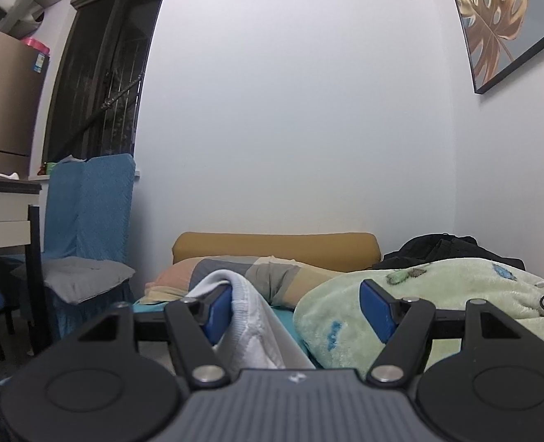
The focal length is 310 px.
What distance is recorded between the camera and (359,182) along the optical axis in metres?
1.220

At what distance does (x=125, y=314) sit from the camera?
8.1 centimetres

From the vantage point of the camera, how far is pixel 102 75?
156.3 cm

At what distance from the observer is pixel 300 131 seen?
1261 mm

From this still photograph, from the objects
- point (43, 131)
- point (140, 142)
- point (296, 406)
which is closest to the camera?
point (296, 406)

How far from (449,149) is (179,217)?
1.242m

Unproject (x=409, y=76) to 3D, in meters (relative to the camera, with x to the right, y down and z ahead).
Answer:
(0.607, -0.652, 1.167)

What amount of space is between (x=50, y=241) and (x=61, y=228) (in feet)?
0.468

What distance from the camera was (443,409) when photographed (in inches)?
1.61

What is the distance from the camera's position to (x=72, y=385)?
0.047m

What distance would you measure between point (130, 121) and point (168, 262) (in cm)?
80.2

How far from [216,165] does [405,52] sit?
1026 millimetres

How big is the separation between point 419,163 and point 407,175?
8.1 centimetres

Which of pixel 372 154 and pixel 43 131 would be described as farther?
pixel 43 131

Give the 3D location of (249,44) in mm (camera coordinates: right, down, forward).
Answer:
(-122, -848, 1298)

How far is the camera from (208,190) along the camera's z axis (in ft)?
4.380

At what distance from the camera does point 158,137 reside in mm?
1388

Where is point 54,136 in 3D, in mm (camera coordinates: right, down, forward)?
(-1487, -553, 1625)

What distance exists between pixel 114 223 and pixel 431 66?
1.589 m

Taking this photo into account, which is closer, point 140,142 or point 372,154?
point 372,154

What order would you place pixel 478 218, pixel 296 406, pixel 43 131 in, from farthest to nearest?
pixel 43 131 > pixel 478 218 > pixel 296 406

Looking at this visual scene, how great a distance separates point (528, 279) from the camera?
339 mm

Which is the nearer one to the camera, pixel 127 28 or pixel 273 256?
pixel 273 256
